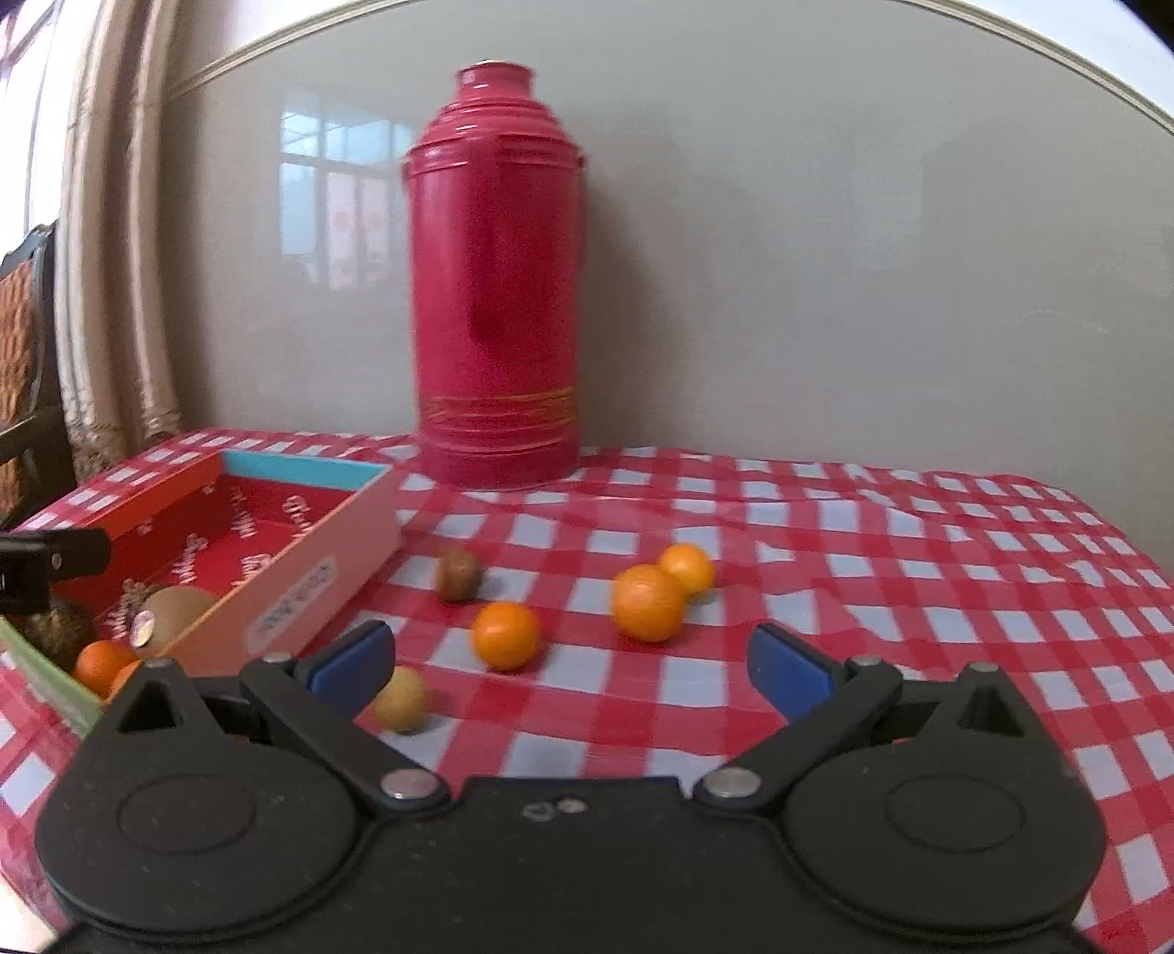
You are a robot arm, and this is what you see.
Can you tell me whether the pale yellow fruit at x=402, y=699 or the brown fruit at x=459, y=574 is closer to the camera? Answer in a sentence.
Looking at the pale yellow fruit at x=402, y=699 and the brown fruit at x=459, y=574, the camera sits closer to the pale yellow fruit.

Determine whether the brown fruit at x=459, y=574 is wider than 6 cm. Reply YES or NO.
NO.

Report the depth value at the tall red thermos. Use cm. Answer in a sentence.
The tall red thermos sits 36.8 cm from the camera.

